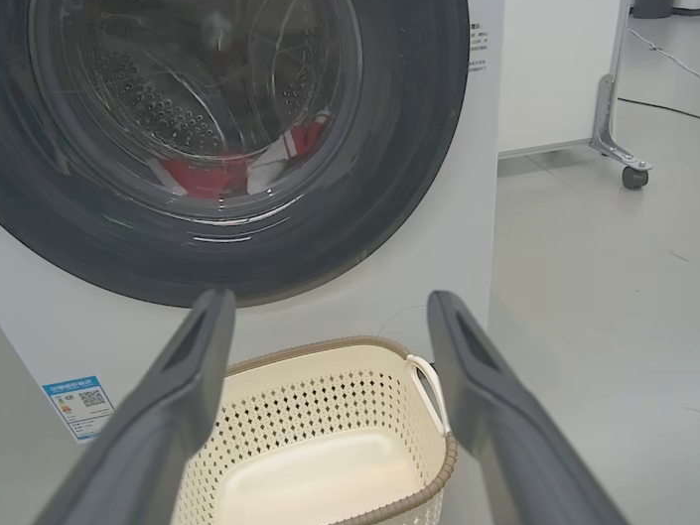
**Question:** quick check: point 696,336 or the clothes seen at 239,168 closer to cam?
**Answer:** the clothes seen at 239,168

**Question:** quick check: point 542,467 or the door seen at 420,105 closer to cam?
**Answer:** point 542,467

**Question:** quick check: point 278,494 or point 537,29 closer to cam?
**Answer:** point 278,494

